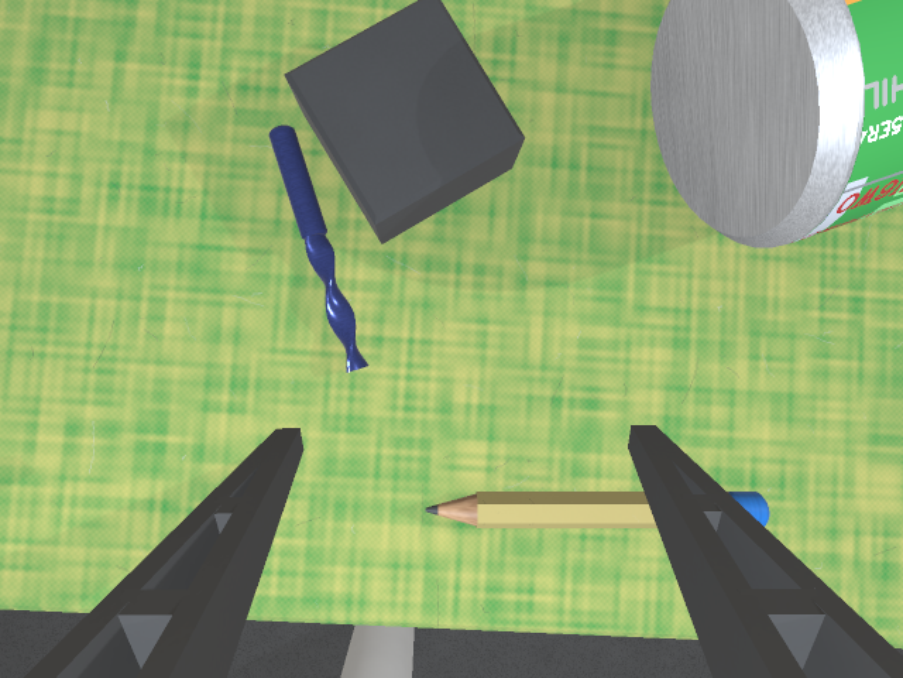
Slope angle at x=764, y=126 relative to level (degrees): 90
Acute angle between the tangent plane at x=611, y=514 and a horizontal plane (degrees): 0
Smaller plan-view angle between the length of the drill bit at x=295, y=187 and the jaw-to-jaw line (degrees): 72
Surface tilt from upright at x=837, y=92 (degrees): 40
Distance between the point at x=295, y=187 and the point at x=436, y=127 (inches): 1.6
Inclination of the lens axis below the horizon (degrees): 86
